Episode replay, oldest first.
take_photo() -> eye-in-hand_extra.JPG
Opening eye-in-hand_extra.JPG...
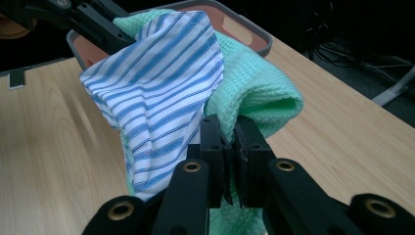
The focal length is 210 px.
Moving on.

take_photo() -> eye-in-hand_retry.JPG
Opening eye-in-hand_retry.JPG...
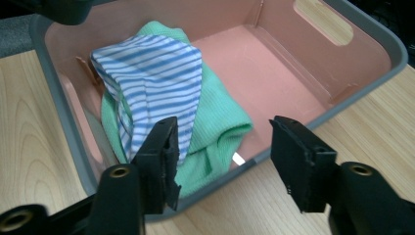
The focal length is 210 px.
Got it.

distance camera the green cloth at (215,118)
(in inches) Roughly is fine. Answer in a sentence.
It's 8 inches away.
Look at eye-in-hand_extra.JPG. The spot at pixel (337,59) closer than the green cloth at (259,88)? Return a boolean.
False
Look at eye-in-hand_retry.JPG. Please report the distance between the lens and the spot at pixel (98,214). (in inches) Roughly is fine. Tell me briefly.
Looks like 2 inches.
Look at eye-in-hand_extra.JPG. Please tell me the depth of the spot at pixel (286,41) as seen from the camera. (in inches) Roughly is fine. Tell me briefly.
62 inches from the camera.
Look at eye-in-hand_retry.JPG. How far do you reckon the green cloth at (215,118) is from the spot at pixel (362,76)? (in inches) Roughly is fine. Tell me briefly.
~6 inches
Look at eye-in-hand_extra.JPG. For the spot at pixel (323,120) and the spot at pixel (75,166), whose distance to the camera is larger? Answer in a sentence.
The spot at pixel (323,120) is further.
